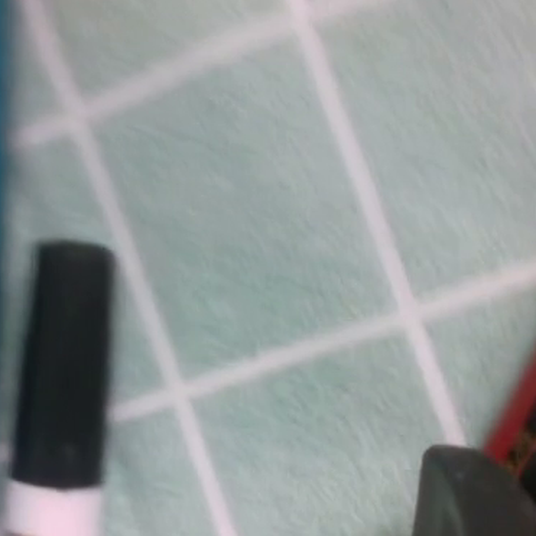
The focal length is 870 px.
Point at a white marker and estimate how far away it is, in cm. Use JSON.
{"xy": [54, 489], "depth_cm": 13.8}
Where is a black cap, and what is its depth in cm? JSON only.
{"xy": [67, 348], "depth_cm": 13.8}
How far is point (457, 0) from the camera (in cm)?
13.6
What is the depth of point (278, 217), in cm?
14.3
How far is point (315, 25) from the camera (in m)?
0.14
